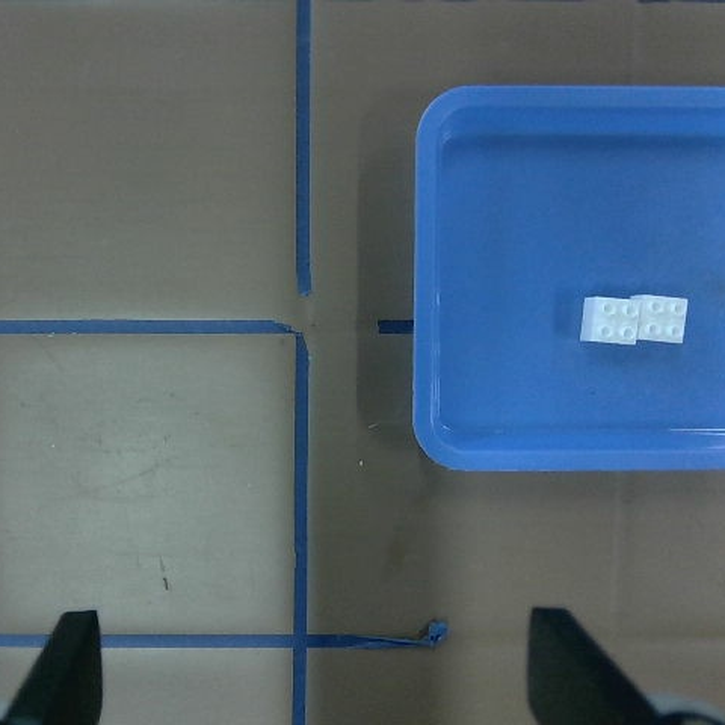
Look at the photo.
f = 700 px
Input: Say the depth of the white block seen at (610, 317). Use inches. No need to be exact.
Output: 20
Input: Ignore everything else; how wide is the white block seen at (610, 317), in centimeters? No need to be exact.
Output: 4
